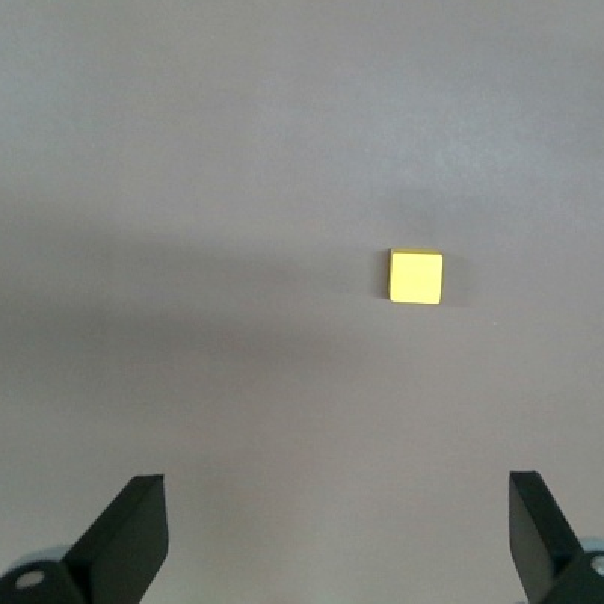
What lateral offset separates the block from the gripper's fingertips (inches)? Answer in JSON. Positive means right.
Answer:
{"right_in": 2.1}
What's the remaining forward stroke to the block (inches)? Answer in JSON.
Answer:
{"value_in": 16.7}
